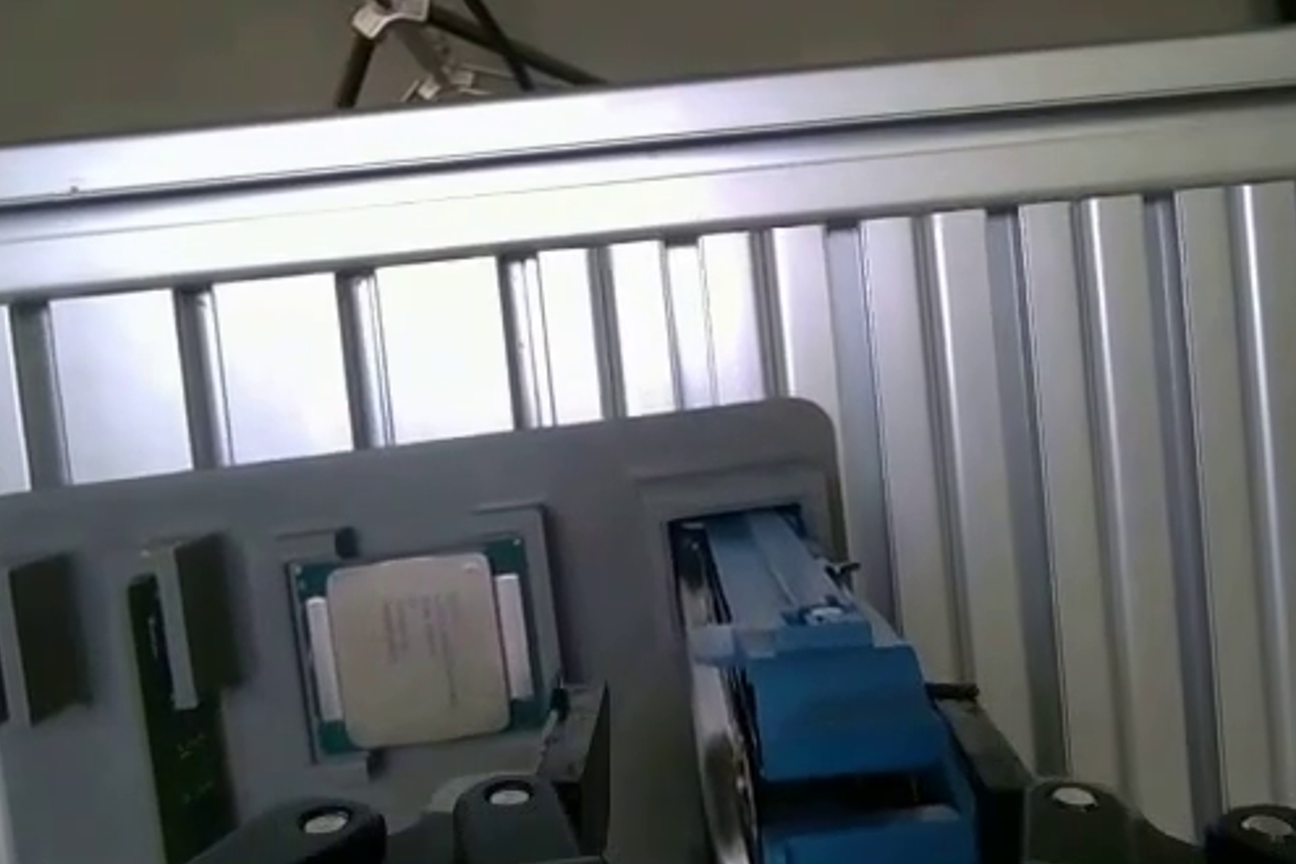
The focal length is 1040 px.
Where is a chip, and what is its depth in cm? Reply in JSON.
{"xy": [420, 645], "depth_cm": 23.4}
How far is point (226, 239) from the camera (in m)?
0.250
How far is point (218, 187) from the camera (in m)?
0.251
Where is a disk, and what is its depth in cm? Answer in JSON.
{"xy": [828, 721], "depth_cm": 11.9}
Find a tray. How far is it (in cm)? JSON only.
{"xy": [632, 477], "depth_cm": 24.7}
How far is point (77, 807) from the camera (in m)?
0.243
